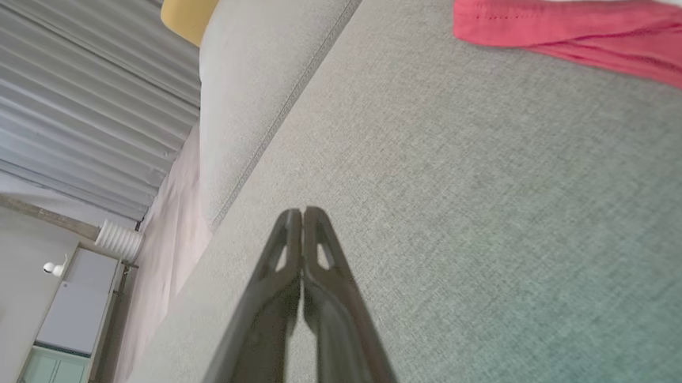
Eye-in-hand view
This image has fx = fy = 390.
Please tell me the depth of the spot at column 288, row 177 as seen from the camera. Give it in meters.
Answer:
0.313 meters from the camera.
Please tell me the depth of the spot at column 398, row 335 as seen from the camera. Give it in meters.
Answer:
0.166 meters from the camera.
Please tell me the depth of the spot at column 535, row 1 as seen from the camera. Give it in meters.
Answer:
0.168 meters from the camera.
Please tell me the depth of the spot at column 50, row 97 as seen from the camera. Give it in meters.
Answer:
3.076 meters from the camera.
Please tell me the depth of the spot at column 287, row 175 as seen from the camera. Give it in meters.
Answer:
0.314 meters from the camera.
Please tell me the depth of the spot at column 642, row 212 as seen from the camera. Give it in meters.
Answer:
0.122 meters from the camera.
